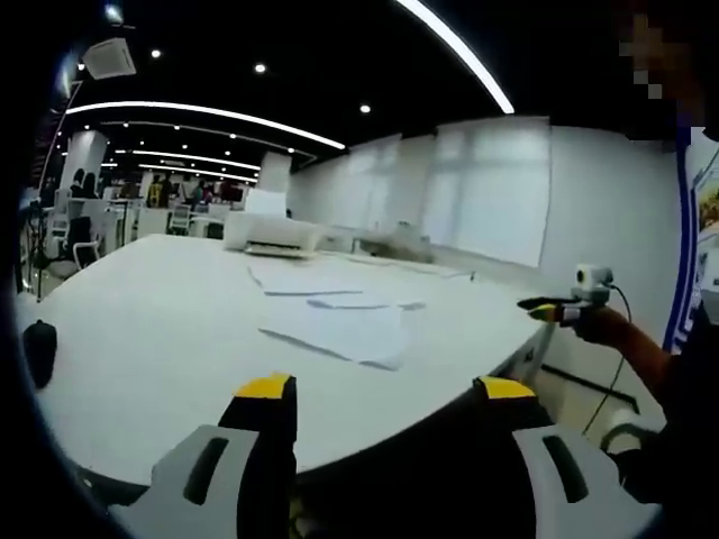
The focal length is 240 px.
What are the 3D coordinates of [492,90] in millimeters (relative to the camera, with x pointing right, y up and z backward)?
(1115, 1776, -1625)

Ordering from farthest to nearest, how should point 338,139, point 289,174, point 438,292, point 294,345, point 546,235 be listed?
point 289,174 > point 338,139 > point 546,235 > point 438,292 > point 294,345

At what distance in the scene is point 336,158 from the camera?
5088 mm

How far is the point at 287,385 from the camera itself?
92mm

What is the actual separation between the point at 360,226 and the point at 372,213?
0.348 meters

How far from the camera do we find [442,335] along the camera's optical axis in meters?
0.404

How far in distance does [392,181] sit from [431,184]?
2.698 feet

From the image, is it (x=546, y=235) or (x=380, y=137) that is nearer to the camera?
(x=546, y=235)

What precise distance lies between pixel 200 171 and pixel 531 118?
7.421 m

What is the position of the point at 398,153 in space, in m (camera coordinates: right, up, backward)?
(0.311, 1.946, -3.587)

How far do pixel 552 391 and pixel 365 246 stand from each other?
9.400ft

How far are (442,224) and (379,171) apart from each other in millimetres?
1740

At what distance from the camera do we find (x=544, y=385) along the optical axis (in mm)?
1598

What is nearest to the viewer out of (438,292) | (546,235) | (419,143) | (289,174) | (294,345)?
(294,345)

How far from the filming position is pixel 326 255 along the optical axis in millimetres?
1186

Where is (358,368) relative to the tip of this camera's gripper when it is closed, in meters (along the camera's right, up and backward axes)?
(-0.021, -0.060, -0.125)

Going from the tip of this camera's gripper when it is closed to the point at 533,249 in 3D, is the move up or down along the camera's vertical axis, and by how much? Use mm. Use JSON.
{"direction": "up", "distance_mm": 258}

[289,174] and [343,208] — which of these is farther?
[289,174]

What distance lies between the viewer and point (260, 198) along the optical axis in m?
1.057

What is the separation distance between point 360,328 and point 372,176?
406.6 centimetres

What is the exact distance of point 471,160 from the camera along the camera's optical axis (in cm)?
258.9

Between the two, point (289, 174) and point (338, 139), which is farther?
point (289, 174)

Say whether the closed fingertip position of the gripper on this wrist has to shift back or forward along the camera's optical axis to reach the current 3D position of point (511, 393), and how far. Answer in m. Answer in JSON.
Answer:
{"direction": "back", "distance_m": 0.043}

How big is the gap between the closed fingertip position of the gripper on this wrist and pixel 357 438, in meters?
0.082

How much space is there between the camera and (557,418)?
3.803 ft

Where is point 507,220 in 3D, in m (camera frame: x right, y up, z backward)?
(1.369, 0.535, -2.239)

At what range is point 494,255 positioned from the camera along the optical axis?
233.4 cm
